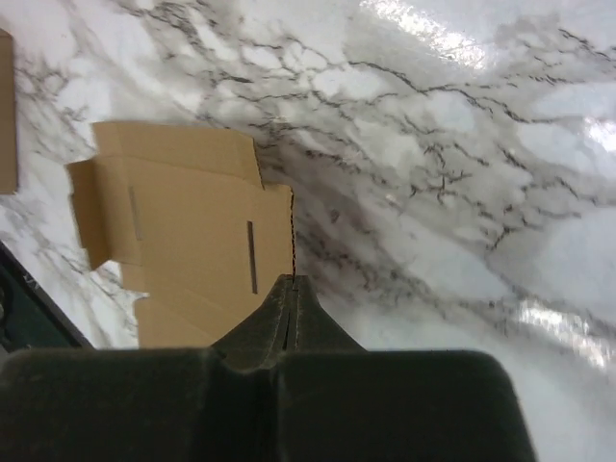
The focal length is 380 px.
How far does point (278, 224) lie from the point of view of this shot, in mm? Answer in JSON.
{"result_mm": 172}

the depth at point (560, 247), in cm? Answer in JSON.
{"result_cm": 14.7}

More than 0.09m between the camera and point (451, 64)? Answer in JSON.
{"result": true}

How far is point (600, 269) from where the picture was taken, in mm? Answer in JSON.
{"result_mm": 143}

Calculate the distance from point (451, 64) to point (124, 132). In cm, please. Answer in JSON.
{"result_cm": 19.9}

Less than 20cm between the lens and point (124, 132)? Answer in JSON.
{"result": false}

